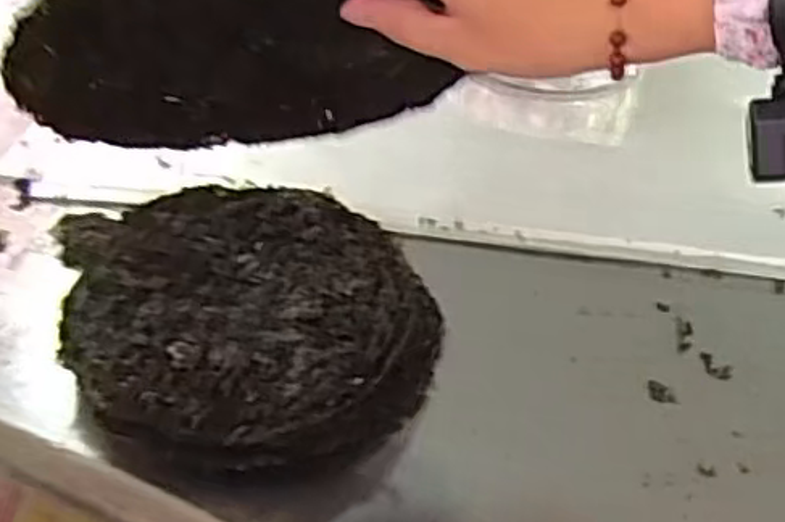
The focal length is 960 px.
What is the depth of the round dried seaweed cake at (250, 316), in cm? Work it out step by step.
Opposite edges: (58, 333), (445, 333)
Real size ≈ 23.7 cm
Size in pixels = 445 - 58 = 387 px
Depth = focal length × real size / size in pixels = 960 × 23.7 / 387 = 58.8 cm
